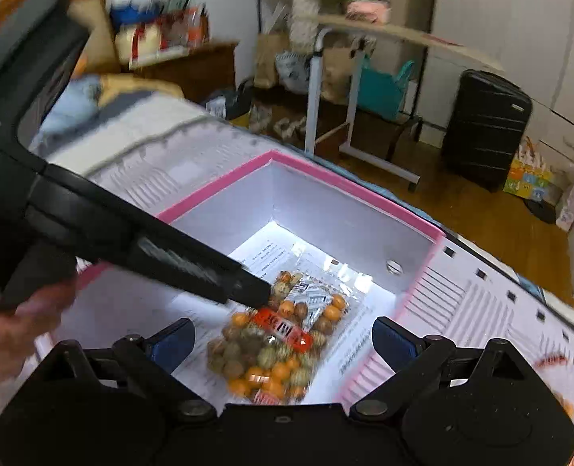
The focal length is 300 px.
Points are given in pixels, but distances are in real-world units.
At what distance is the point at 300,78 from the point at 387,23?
69.6 centimetres

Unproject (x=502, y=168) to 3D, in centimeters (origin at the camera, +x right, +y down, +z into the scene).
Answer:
(98.9, -31.7, 110.1)

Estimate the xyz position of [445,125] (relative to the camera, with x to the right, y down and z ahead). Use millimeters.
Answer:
(807, -563, 1307)

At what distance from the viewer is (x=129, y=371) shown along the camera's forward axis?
0.066m

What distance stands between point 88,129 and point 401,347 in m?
0.841

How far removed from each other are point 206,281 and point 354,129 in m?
1.325

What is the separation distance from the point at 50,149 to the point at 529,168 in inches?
73.13

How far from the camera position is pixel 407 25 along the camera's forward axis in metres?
1.160

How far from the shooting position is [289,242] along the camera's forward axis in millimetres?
366

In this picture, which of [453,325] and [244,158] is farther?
[244,158]

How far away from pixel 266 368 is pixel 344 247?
0.159m

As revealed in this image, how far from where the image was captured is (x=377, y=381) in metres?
0.241

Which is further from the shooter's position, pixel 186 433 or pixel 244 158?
pixel 244 158

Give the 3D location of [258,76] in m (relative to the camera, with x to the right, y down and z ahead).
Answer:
(-0.157, -0.899, 1.541)

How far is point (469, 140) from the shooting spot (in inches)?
44.28

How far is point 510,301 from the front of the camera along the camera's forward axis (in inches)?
11.76

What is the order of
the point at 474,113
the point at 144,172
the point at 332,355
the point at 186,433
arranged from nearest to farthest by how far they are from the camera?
the point at 186,433 < the point at 332,355 < the point at 144,172 < the point at 474,113

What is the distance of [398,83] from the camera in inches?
45.87

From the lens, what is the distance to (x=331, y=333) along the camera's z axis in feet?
0.898

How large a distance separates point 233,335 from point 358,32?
78.5 centimetres

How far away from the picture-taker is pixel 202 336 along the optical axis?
272 mm

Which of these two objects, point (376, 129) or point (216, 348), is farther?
point (376, 129)

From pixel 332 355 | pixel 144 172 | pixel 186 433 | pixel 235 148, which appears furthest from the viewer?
pixel 235 148
